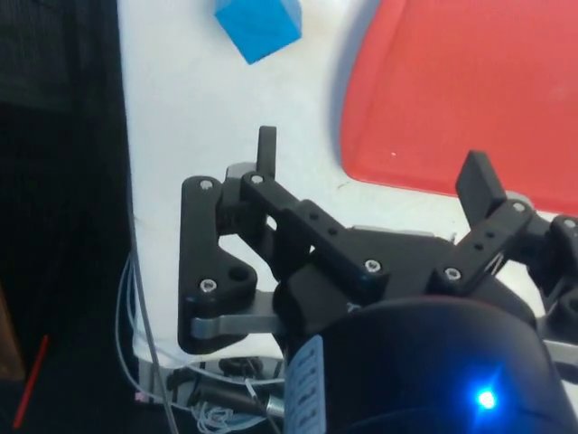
pixel (450,219) vs the large blue block seen at (258,27) farther ... pixel (450,219)
estimated depth of pixel (60,126) ... 50.5 inches
z offset pixel (97,189) from pixel (124,38) ... 33.2 inches
pixel (207,400) vs pixel (446,223) closest ... pixel (446,223)
distance camera to pixel (503,21) ... 18.2 inches
range the large blue block seen at (258,27) to pixel (450,219) ... 13.0 inches
